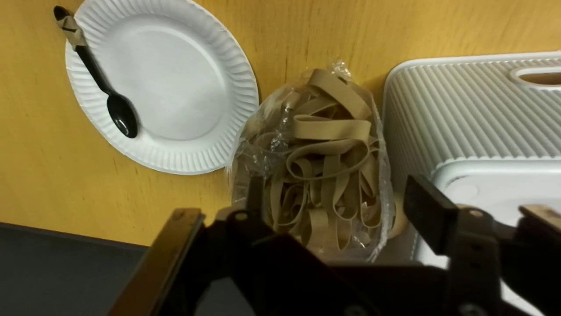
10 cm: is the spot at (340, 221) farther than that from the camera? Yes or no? yes
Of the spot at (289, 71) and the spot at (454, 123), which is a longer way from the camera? spot at (289, 71)
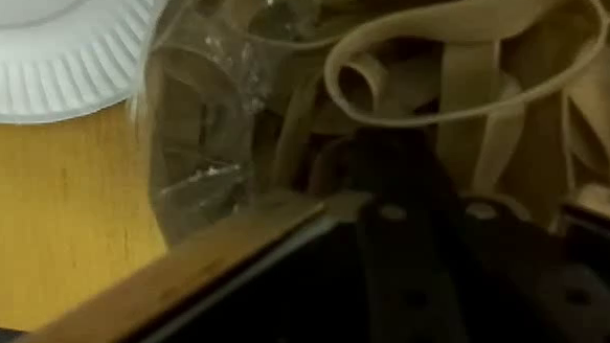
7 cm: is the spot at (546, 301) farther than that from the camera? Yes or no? yes
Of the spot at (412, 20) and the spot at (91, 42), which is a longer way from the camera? spot at (91, 42)
